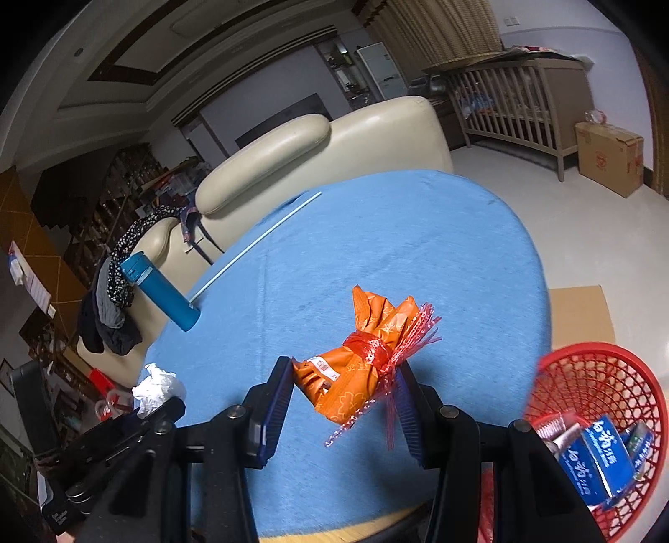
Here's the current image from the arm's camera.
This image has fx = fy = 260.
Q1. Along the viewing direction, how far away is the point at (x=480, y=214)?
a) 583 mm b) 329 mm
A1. b)

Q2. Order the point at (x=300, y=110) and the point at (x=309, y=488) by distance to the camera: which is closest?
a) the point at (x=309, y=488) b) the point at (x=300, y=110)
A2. a)

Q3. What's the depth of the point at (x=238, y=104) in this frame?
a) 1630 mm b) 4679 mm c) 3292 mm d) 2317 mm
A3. c)

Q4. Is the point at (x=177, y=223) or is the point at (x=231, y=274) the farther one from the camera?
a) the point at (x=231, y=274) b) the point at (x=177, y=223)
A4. b)

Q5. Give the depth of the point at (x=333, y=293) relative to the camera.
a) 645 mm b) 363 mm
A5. b)

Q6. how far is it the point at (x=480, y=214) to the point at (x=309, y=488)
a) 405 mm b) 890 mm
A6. a)

